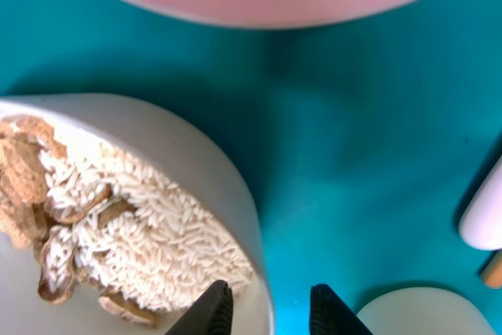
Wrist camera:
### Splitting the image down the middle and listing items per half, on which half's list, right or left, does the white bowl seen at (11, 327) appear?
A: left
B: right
A

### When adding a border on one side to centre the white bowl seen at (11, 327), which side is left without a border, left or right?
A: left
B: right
B

